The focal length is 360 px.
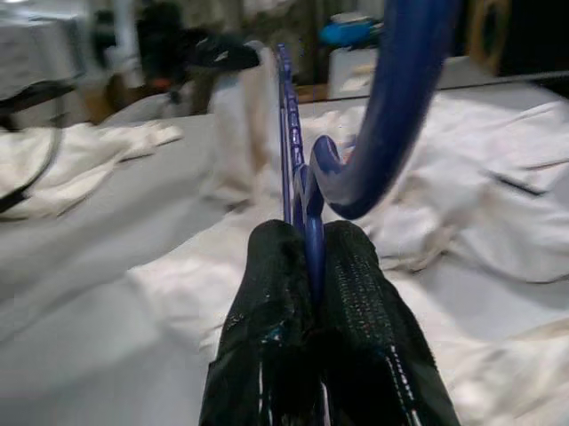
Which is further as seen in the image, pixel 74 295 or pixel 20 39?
pixel 74 295

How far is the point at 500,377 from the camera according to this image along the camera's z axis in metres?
0.191

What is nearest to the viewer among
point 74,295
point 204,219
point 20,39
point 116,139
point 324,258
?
point 324,258

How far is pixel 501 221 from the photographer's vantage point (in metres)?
0.287

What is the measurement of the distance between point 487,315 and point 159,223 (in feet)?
1.148

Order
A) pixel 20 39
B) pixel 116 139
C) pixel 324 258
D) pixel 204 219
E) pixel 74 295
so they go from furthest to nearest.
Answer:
1. pixel 116 139
2. pixel 204 219
3. pixel 74 295
4. pixel 20 39
5. pixel 324 258

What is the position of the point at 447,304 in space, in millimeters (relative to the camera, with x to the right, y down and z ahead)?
(114, 65, 256)

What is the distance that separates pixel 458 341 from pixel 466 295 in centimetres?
5.8

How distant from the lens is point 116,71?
288mm

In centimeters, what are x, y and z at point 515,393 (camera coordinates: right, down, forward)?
(11.5, 9.1, 18.3)

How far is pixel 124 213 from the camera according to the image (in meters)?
0.478

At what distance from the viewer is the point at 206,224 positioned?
0.418 meters

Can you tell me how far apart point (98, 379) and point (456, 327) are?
0.244 meters

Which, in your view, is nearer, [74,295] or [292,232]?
[292,232]

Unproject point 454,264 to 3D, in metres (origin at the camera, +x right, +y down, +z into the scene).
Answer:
(0.138, 0.043, 0.297)

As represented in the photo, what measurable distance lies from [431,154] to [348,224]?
253 mm

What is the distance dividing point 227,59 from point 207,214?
192 millimetres

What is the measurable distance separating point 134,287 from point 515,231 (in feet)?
1.066

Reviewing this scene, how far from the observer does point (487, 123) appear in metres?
0.506

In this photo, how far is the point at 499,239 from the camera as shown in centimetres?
28.7

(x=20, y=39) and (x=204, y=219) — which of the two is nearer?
(x=20, y=39)

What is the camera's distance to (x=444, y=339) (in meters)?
0.218

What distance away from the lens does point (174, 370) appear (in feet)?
0.829
